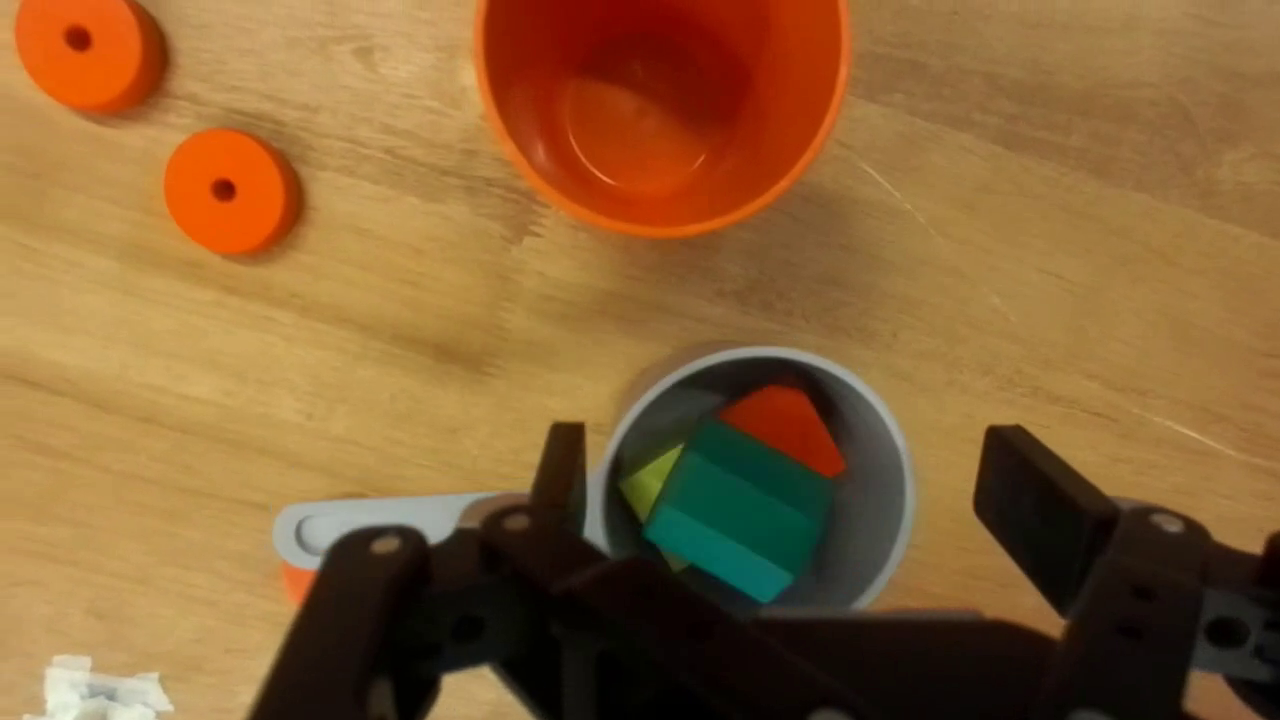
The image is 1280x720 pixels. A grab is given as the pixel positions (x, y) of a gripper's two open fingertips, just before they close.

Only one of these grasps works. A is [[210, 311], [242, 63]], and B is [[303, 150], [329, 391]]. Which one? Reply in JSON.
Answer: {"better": "A", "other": "slips"}

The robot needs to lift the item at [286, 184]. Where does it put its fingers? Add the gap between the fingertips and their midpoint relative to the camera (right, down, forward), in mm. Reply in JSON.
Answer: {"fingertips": [[235, 286], [240, 94]], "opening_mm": 58, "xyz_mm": [-125, -53, 226]}

